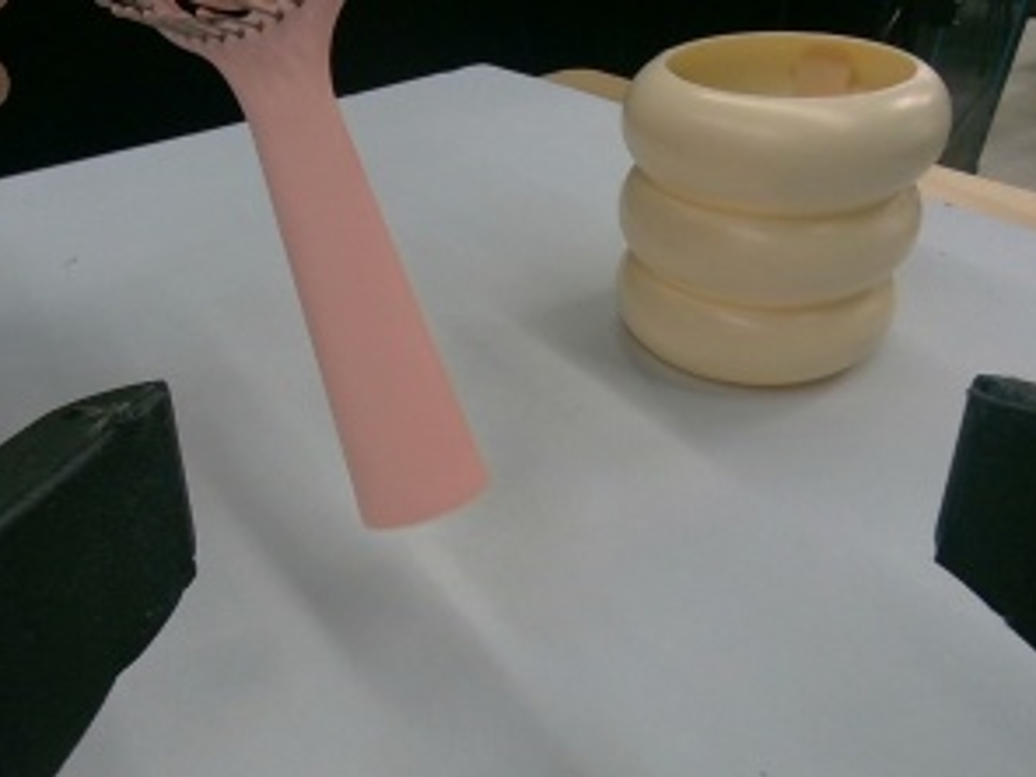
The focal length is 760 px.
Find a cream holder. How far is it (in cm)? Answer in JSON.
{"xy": [785, 124], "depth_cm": 21.5}
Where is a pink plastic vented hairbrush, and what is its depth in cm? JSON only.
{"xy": [260, 40], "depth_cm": 15.3}
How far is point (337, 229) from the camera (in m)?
0.161
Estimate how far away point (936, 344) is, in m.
0.292
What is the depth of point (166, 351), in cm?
31.2
